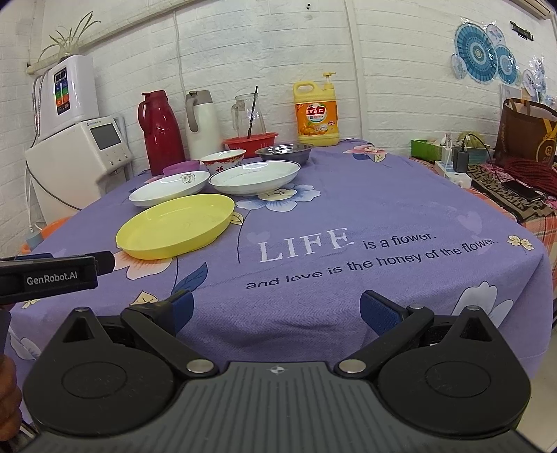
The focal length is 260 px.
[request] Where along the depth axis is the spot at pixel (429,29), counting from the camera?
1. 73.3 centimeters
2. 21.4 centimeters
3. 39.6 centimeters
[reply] 1.
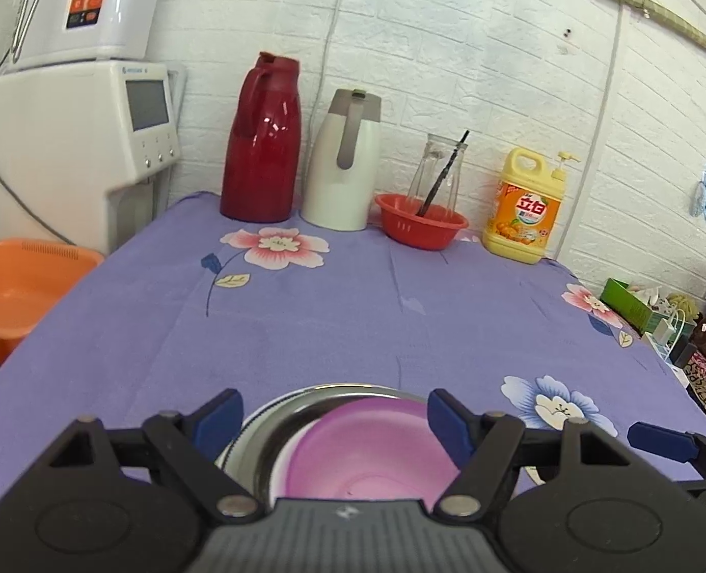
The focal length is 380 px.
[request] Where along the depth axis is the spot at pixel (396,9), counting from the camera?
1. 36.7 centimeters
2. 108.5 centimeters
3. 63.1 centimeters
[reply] 3.
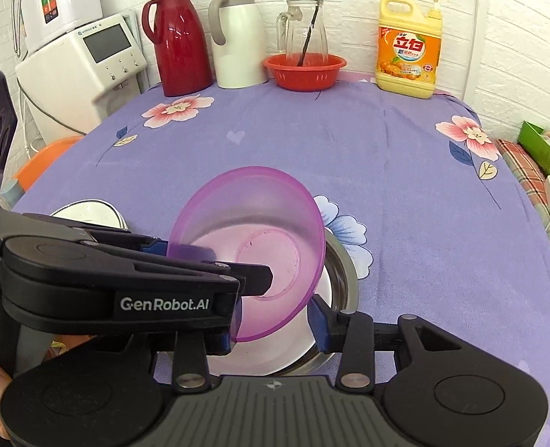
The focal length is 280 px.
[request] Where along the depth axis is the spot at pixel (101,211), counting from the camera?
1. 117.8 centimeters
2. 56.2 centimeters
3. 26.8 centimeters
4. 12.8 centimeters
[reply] 3.
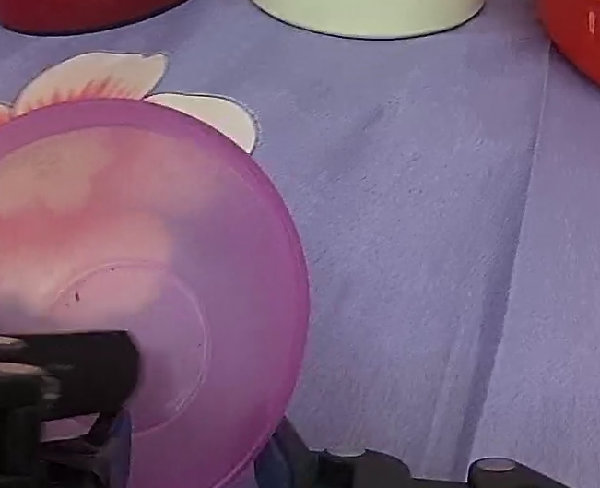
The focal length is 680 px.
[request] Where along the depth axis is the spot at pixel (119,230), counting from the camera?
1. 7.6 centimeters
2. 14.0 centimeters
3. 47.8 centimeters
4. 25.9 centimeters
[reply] 2.
